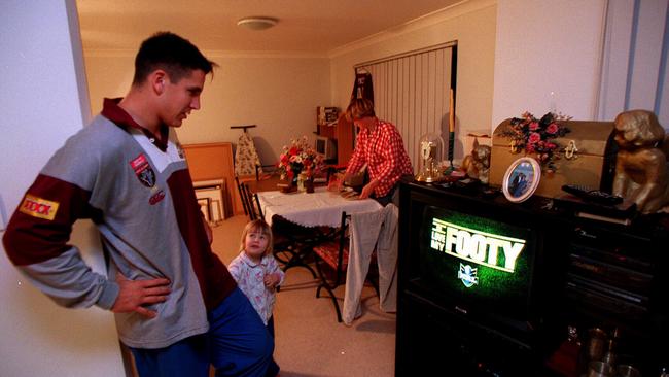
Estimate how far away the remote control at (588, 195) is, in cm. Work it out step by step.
Edges: (561, 189), (621, 202)
Real size across the line of sight ≈ 20.6 cm
Size in the image = √((621 - 561)² + (202 - 189)²) = 61 px
Focal length ≈ 380 px
Depth = focal length · real size / size in the image = 380 · 20.6 / 61 = 128.3 cm
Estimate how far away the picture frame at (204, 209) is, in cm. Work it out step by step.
Edges: (203, 197), (210, 222)
Real size across the line of sight ≈ 37.2 cm
Size in the image = √((210 - 203)² + (222 - 197)²) = 26 px
Depth = focal length · real size / size in the image = 380 · 37.2 / 26 = 543.7 cm
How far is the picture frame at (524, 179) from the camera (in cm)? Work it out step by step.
Edges: (521, 156), (521, 202)
Real size across the line of sight ≈ 17.5 cm
Size in the image = 202 - 156 = 46 px
Depth = focal length · real size / size in the image = 380 · 17.5 / 46 = 144.6 cm
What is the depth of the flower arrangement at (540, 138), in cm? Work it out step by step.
Edges: (507, 123), (563, 150)
Real size across the line of sight ≈ 24.3 cm
Size in the image = √((563 - 507)² + (150 - 123)²) = 62 px
Depth = focal length · real size / size in the image = 380 · 24.3 / 62 = 148.9 cm
